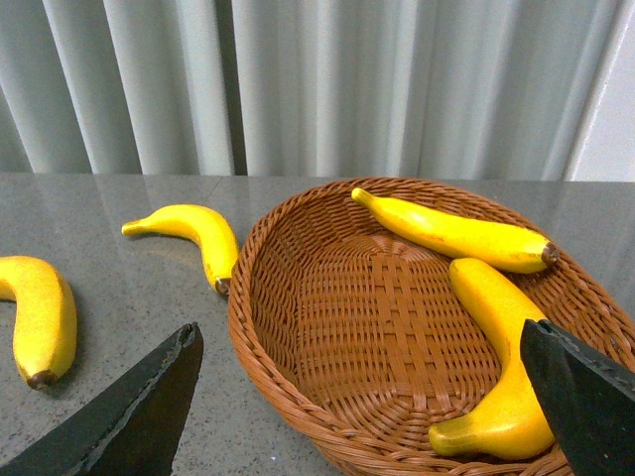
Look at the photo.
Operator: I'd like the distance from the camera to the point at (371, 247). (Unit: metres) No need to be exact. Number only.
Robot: 0.42
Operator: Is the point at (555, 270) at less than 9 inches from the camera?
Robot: No
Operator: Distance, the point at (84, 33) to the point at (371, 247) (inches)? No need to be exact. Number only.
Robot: 20
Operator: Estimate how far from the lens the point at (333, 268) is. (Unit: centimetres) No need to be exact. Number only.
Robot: 39
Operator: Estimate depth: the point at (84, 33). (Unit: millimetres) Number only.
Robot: 564
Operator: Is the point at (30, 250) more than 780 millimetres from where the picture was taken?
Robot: No
